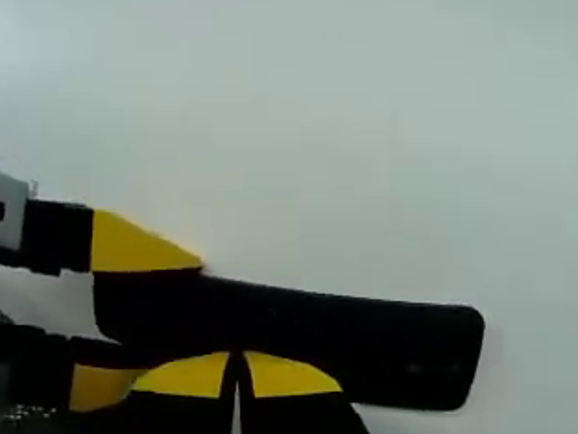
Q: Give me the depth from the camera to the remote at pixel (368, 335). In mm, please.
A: 128 mm
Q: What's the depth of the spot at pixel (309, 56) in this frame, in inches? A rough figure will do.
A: 6 in
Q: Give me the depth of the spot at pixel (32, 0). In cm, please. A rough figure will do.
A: 22 cm
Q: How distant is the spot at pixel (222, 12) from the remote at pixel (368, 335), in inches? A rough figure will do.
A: 6 in
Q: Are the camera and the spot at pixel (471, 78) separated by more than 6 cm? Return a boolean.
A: True
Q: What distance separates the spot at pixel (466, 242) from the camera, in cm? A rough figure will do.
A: 13 cm
